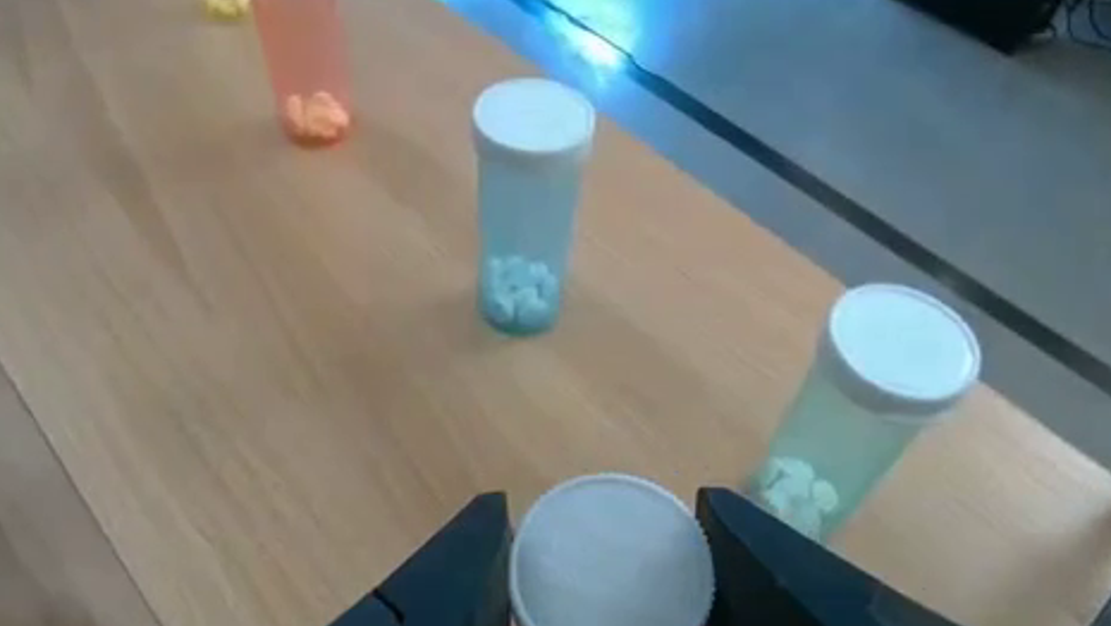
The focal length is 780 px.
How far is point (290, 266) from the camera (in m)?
0.218
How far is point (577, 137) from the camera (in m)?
0.162
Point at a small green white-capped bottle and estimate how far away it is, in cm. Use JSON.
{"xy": [610, 605], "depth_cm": 9.2}
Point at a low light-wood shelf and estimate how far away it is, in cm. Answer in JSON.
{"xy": [115, 369], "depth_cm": 19.3}
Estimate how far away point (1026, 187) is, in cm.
189.8
